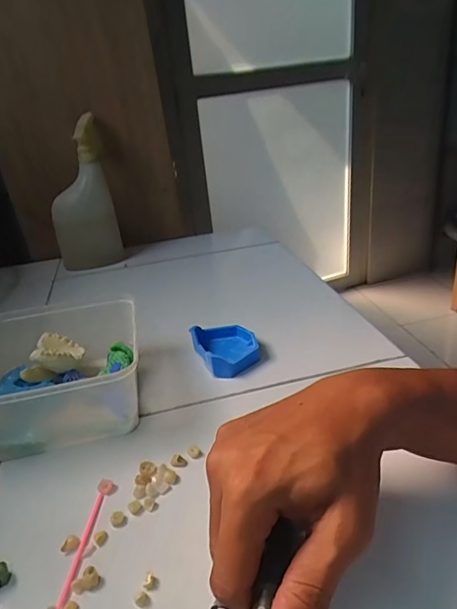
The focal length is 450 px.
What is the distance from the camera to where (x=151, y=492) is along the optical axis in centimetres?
33.6

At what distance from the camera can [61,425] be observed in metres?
0.393

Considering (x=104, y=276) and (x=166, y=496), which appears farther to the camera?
(x=104, y=276)

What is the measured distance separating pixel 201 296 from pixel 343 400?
571 mm

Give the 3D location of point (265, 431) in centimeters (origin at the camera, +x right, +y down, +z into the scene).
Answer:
(2.1, 7.1, 24.8)

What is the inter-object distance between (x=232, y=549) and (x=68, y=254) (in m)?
0.626

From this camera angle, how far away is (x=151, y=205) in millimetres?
809

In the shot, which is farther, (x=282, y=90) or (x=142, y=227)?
(x=282, y=90)

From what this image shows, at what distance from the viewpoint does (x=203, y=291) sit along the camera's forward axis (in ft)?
2.653

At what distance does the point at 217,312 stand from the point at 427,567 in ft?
1.955

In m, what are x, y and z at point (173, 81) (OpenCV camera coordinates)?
(-0.154, -0.626, 1.253)

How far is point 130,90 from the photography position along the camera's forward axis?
2.258 ft

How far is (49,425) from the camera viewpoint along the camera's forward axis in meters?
0.390

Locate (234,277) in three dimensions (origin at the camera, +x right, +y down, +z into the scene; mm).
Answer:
(11, -50, 812)

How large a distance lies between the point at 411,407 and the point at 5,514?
33.1 cm

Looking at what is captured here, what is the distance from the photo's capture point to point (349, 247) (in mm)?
2014

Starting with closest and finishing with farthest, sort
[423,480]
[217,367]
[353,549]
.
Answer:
[353,549]
[423,480]
[217,367]

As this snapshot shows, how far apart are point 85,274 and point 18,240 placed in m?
0.148

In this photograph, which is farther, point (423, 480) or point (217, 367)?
point (217, 367)

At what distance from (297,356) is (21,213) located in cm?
56.2

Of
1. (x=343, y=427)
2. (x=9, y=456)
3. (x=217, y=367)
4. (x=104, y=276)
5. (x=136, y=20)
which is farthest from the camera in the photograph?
(x=104, y=276)

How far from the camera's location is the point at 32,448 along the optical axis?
38.1 centimetres

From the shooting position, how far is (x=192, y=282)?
2.617 feet
